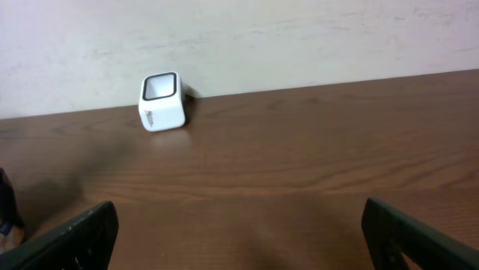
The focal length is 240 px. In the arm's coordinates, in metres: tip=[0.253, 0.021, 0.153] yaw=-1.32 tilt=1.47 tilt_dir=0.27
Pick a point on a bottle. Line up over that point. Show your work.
Bottle: at (12, 225)
Going straight down, the gripper lands: below the image
Gap right in the image: about -0.304 m
Gap up in the image: about 0.132 m
Image right, in the arm's axes = (cos(yaw), sin(yaw)) = (cos(-1.32), sin(-1.32)) = (0.248, -0.969)
Image up, in the arm's axes = (-sin(yaw), cos(yaw)) = (0.969, 0.248)
Move = gap right * image right + gap up * image up = -0.304 * (0.248, -0.969) + 0.132 * (0.969, 0.248) = (0.053, 0.327) m
Goal = tip + move = (0.253, 0.021) + (0.053, 0.327) = (0.306, 0.348) m
Length of the move = sqrt(0.053^2 + 0.327^2) = 0.331 m
Lined up already (within 0.02 m)? 0.331 >= 0.02, so no
